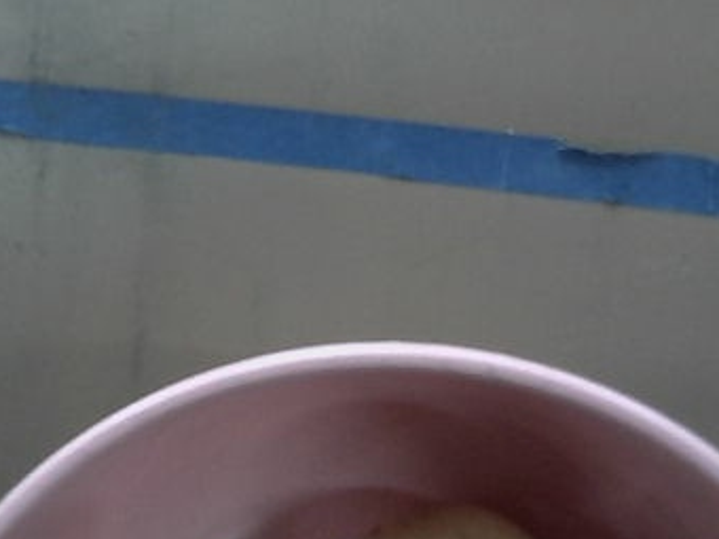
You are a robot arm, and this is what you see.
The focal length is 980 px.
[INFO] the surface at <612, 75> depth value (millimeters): 174
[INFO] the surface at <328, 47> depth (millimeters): 173
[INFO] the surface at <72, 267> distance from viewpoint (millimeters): 175
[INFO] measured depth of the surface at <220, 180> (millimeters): 174
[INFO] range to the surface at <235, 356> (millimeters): 175
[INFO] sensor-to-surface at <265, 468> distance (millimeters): 158
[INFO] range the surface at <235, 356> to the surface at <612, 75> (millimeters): 83
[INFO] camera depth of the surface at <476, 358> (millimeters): 117
